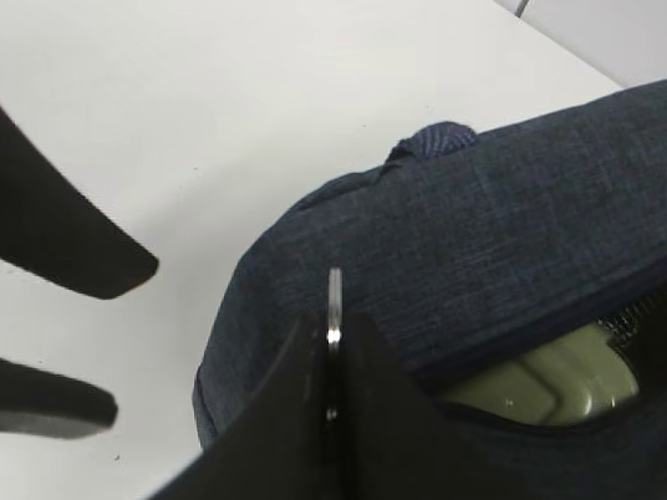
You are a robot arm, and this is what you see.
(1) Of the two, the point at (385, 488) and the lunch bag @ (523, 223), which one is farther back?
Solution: lunch bag @ (523, 223)
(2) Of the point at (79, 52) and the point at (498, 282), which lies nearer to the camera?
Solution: point at (498, 282)
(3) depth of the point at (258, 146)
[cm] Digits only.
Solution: 41.0
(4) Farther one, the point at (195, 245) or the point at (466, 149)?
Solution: point at (195, 245)
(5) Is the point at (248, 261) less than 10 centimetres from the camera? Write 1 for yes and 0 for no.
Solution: 0
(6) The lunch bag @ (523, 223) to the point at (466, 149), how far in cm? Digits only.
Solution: 2.3
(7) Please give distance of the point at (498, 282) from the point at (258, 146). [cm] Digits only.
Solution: 28.7
